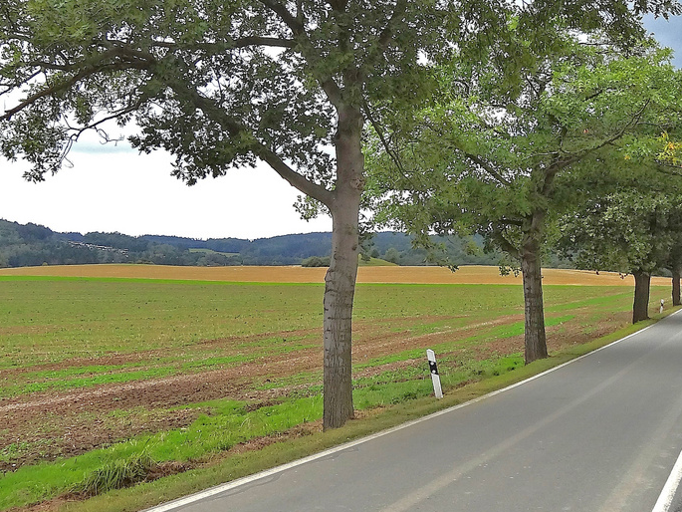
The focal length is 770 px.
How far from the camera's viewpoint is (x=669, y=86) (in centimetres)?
1825

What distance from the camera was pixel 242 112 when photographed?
12.4 metres

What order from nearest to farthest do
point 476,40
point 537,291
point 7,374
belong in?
point 476,40
point 537,291
point 7,374

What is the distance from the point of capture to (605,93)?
710 inches

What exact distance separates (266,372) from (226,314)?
1140 inches

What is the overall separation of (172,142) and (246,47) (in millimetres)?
2117

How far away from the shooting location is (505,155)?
60.7ft

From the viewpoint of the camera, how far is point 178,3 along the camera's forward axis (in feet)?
31.3

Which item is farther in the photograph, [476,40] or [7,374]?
[7,374]

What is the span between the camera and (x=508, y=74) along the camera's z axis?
1371 centimetres

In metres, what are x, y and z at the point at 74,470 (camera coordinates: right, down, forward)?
(-3.67, 2.95, 11.48)

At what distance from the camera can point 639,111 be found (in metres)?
17.0

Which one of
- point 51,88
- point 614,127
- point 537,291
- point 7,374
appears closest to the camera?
point 51,88

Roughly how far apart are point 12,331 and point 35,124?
31863mm

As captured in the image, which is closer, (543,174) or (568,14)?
(568,14)

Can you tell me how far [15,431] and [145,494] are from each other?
7.84m

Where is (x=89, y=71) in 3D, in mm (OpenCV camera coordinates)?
(-3408, -2547, 10703)

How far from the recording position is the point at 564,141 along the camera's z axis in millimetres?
18144

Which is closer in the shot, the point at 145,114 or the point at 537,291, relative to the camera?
the point at 145,114

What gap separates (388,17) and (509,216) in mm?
10166

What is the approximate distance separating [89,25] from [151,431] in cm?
799

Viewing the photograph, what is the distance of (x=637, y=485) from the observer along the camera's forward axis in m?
8.43

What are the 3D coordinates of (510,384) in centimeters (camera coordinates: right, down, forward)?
(365, 270, 1654)
